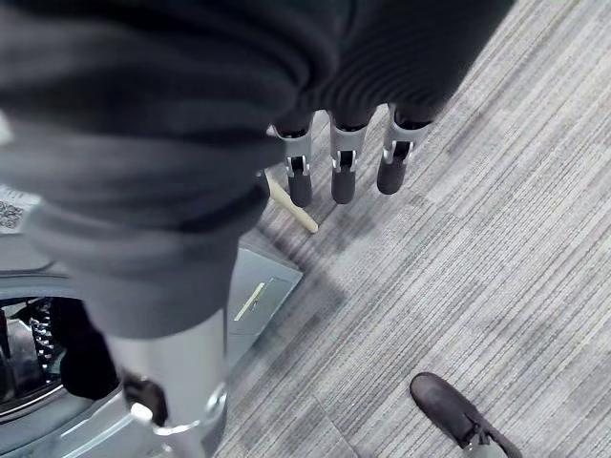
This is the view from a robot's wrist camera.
which one is more distant the surface at <174, 425> or the surface at <299, 366>
Return JSON.
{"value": "surface at <299, 366>"}
Can you tell if the surface at <393, 88> is more than 2 inches away from the camera? Return JSON.
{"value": true}
Straight-line distance, the surface at <426, 183> to the surface at <569, 269>? (Unit: inches) Return JSON.
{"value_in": 11.1}
Quick one: depth of the surface at <569, 269>? (Unit: inches) Return JSON.
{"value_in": 20.1}
Distance of the surface at <251, 190> from the lens? (Unit: inches) Return JSON.
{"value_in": 2.5}
How far is the surface at <373, 279> from me, looking through this camera? (Unit: inches) Return JSON.
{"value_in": 24.5}
distance from camera to the surface at <426, 183>? (Unit: inches) Return JSON.
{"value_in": 24.8}
